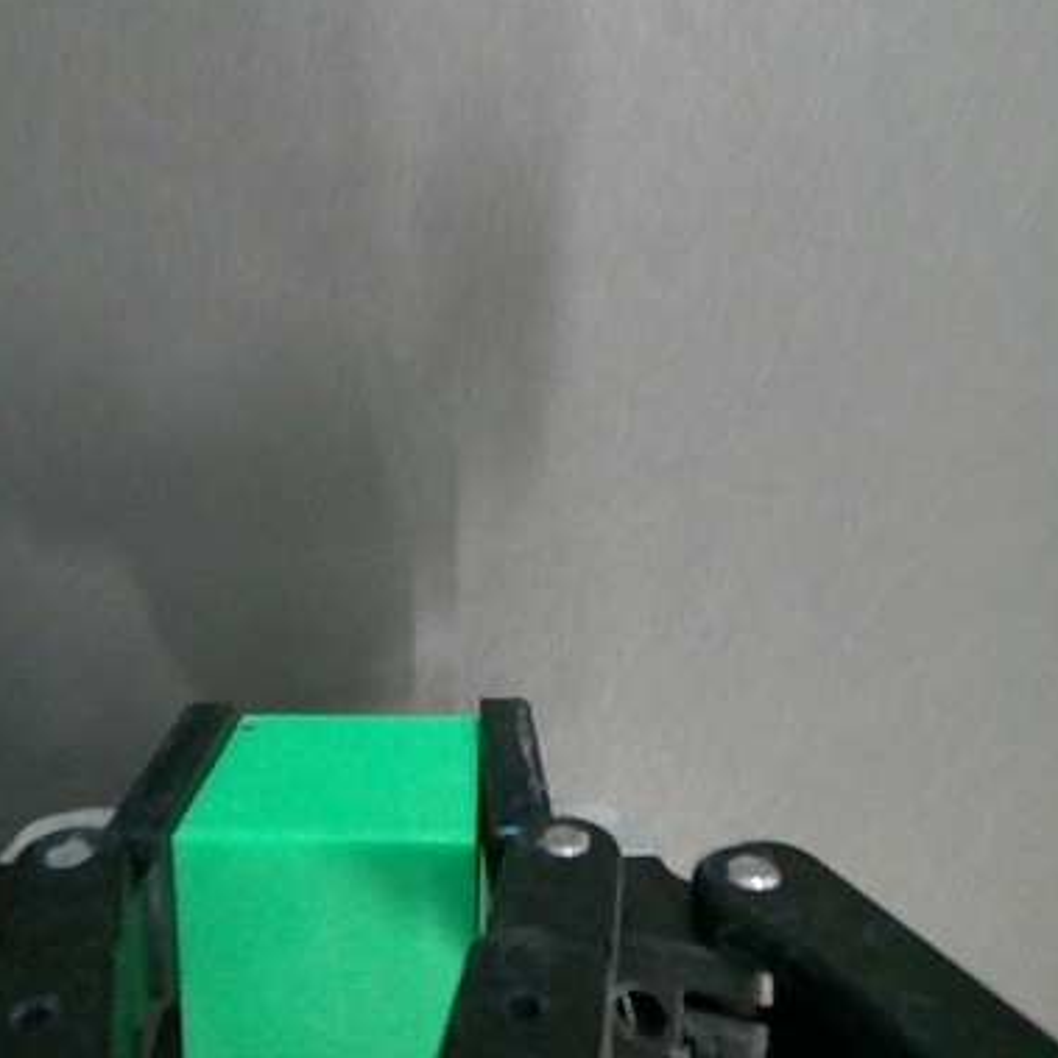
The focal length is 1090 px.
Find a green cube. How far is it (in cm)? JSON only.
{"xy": [325, 841], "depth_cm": 12.2}
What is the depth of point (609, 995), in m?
0.089
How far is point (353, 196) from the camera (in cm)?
18.1
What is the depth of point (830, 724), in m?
0.199
